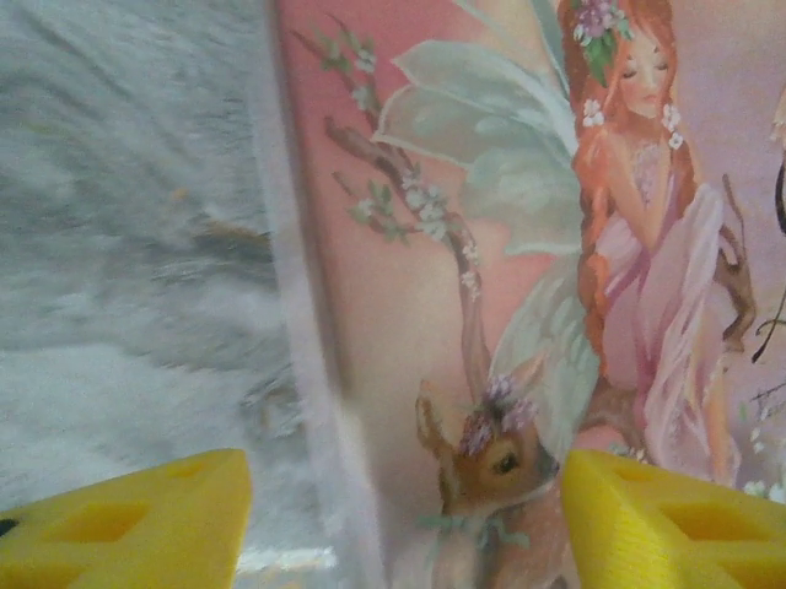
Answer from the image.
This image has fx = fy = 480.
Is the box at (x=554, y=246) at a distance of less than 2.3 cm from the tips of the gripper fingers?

No.

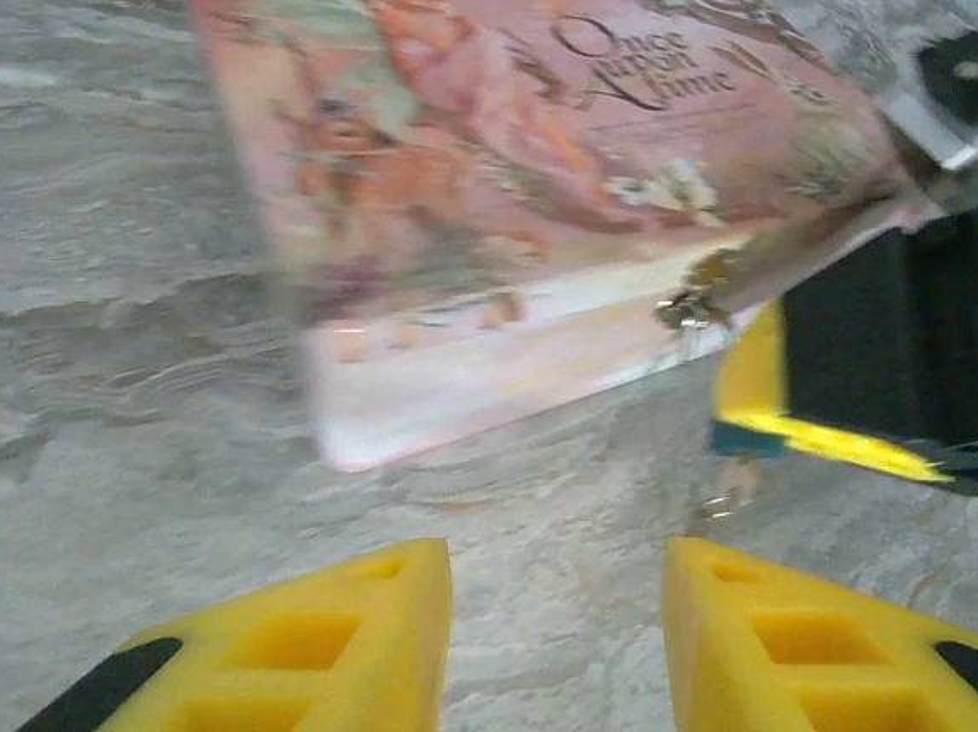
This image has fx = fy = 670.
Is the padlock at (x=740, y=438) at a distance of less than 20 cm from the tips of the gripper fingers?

Yes.

